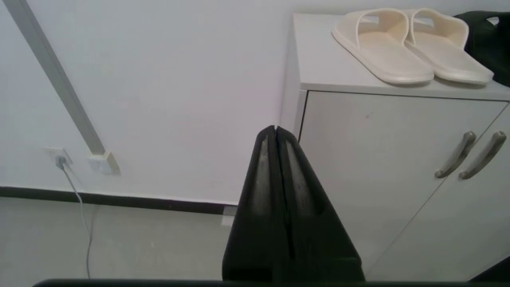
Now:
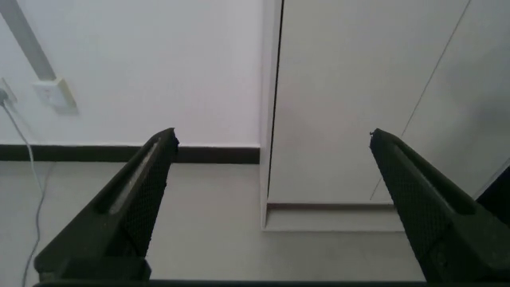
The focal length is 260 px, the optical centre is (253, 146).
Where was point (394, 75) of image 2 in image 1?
[374, 229]
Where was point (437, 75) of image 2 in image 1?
[408, 231]
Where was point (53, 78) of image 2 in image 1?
[103, 152]
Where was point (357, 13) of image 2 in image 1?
[347, 206]
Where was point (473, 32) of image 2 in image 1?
[435, 215]
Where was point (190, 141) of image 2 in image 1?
[212, 199]
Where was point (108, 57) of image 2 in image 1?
[149, 145]
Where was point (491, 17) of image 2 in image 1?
[448, 210]
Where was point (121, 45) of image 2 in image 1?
[161, 138]
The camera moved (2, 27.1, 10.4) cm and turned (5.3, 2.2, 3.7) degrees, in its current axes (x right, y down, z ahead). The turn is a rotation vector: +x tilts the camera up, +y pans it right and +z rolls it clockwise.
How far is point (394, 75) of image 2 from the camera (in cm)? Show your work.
In image 1: (374, 229)
Lens distortion: small
Without the rotation = (374, 229) rotated by (-5.3, -2.2, -3.7) degrees = (372, 247)
Parallax in y = 247 - 75 = 172 px
Pixels from centre = 247 - 146 = 101 px
Depth = (focal length * move down - pixels from centre * move ahead) / parallax = (260 * 27.1 - 101 * 10.4) / 172 = (7046 - 1050.4) / 172 = 5995.6 / 172 = 34.9 cm
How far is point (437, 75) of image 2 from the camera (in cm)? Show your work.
In image 1: (408, 231)
Lens distortion: small
Without the rotation = (408, 231) rotated by (-5.3, -2.2, -3.7) degrees = (406, 246)
Parallax in y = 246 - 75 = 171 px
Pixels from centre = 246 - 146 = 100 px
Depth = (focal length * move down - pixels from centre * move ahead) / parallax = (260 * 27.1 - 100 * 10.4) / 171 = (7046 - 1040) / 171 = 6006 / 171 = 35.1 cm
